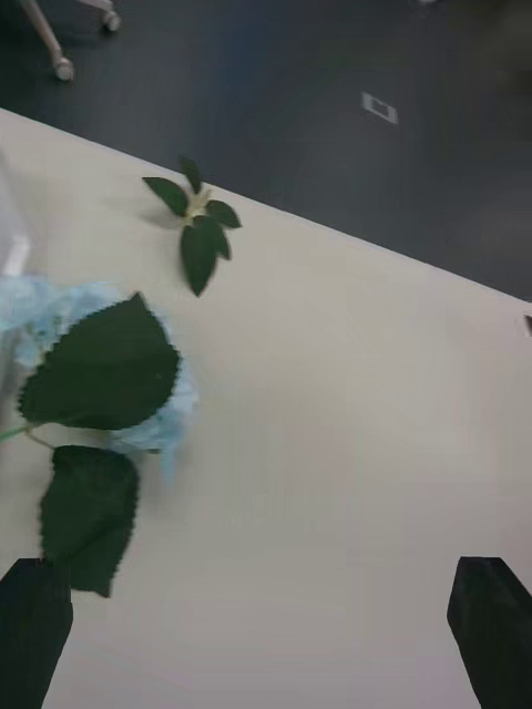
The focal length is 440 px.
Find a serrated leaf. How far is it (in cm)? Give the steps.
Location: (121, 366)
Edge pixels: (30, 422), (165, 336)
Size in pixels = √((165 - 30)² + (422 - 336)²) = 160 px
Actual size ≈ 8.9 cm
Distance = focal length · actual size / size in pixels = 440 · 8.9 / 160 = 24.5 cm
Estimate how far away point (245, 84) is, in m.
1.913
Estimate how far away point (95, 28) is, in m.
1.649
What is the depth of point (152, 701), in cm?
27.8
